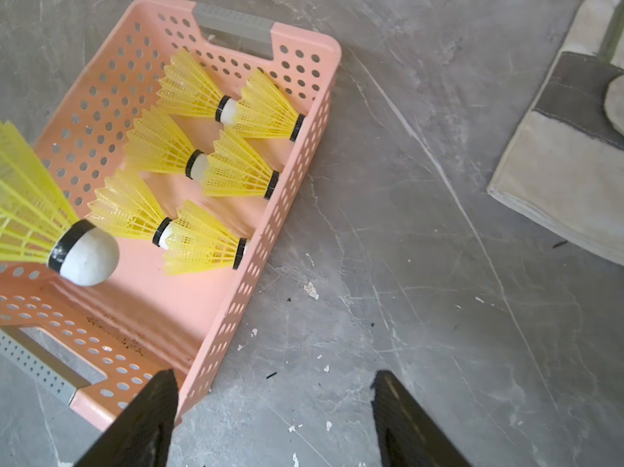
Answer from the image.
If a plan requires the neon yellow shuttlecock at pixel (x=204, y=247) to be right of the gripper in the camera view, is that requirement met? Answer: No.
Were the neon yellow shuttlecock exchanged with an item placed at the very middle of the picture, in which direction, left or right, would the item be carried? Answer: Left.
